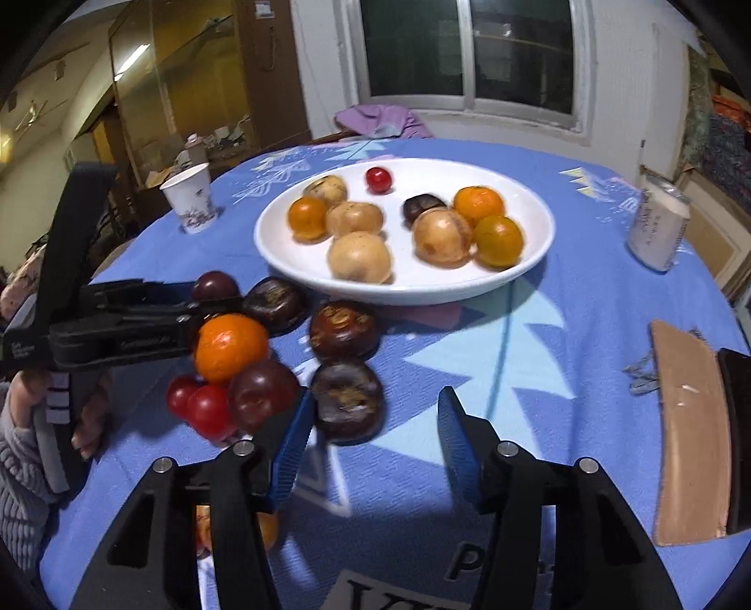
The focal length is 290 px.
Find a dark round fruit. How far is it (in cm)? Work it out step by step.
Location: (350, 403)
Edge pixels: (343, 361), (354, 443)
Apparent size = sqrt((354 - 343)^2 + (443 - 361)^2) = 83 px
Physical size ≈ 4.0 cm
Depth = focal length * physical size / apparent size = 290 * 4.0 / 83 = 14.0 cm
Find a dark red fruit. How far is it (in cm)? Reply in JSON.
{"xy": [215, 285], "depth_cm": 18.0}
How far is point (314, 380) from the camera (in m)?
0.135
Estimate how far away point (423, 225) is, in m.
0.192
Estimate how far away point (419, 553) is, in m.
0.092
